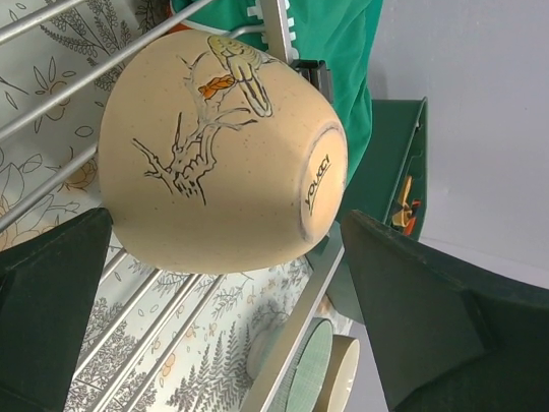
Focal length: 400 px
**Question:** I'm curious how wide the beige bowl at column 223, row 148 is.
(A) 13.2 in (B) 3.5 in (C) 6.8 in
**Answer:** B

